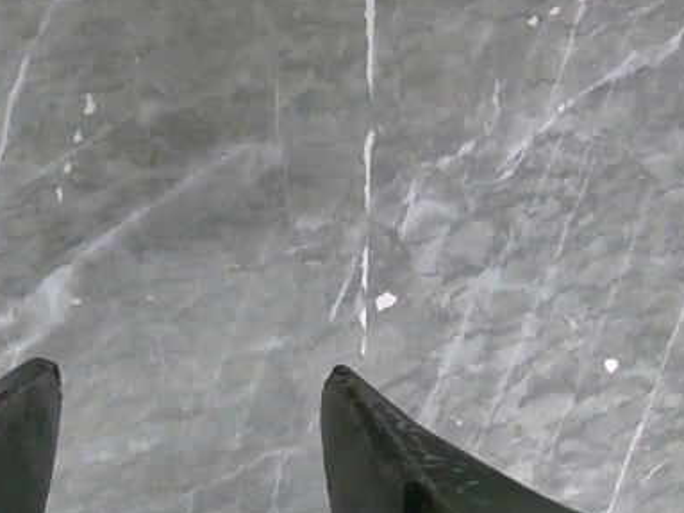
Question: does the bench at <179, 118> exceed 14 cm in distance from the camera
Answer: Yep.

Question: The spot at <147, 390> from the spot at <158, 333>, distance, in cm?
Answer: 2.0 cm.

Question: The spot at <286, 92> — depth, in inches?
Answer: 10.7 in.

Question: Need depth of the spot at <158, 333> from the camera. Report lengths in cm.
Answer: 25.9 cm.

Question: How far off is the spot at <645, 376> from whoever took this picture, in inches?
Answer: 14.0 in.

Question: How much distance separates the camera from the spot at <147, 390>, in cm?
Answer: 25.9 cm.

